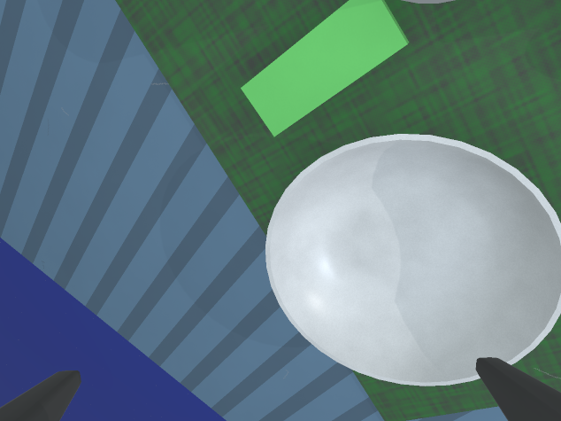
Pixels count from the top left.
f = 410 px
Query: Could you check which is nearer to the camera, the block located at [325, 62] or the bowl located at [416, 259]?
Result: the block
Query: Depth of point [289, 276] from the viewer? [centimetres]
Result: ~27.3 centimeters
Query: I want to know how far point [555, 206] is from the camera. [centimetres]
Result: ~23.2 centimeters
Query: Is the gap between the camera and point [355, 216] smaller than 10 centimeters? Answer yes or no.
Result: no
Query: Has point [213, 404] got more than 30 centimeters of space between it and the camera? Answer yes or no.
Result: yes
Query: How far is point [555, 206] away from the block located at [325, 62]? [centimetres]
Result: ~15.1 centimeters
